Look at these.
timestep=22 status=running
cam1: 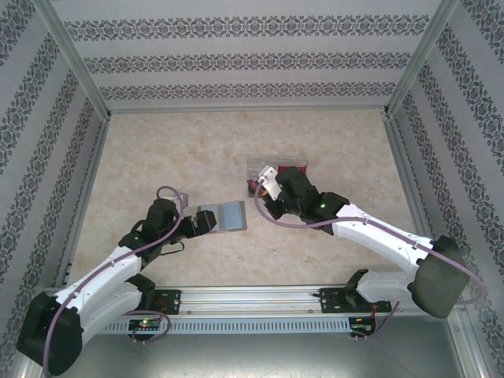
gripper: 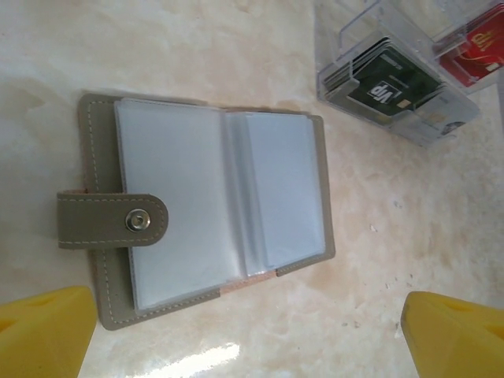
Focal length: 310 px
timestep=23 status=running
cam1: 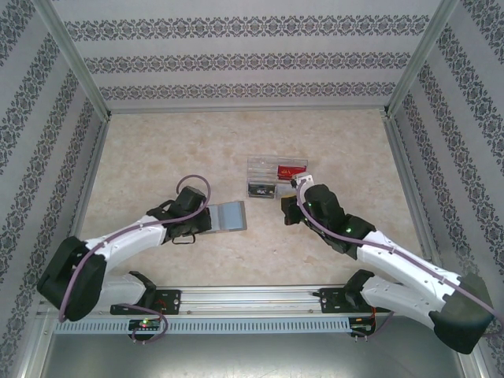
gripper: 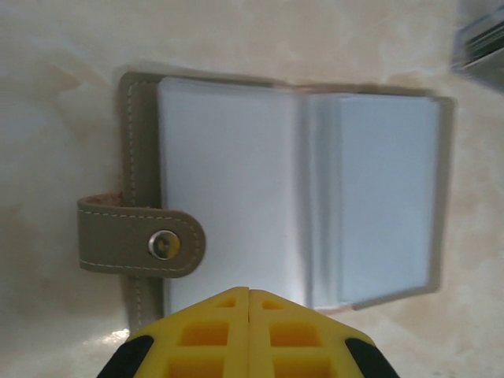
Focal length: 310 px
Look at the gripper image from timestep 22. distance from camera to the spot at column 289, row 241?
19.3 cm
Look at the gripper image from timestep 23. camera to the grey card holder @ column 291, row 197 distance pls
13.4 cm
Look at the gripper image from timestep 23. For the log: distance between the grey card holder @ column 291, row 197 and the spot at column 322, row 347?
7.8 cm
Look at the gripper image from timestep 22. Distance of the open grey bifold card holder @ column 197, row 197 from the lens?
15.9 cm
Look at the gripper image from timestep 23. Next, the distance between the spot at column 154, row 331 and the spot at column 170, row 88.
8.6 cm
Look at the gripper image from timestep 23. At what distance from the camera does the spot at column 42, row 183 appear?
10.3 cm
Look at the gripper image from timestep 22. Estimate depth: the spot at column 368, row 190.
27.0 cm
